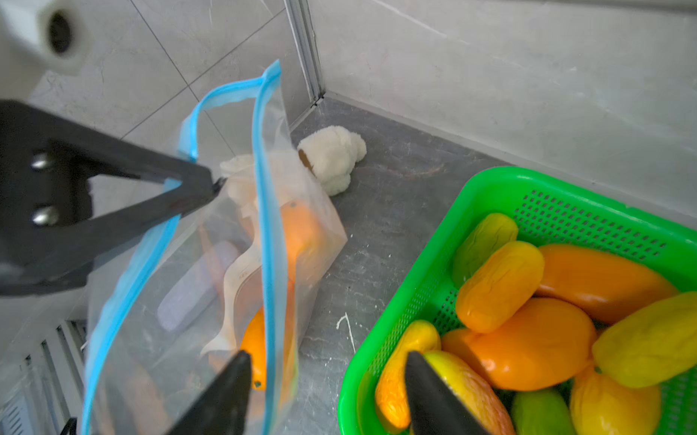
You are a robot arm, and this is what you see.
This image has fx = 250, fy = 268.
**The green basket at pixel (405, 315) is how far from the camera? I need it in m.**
0.304

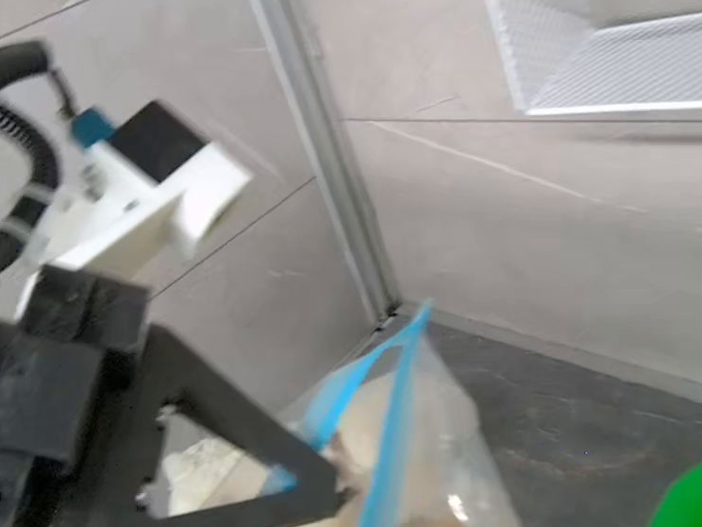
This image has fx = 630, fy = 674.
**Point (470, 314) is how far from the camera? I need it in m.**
0.748

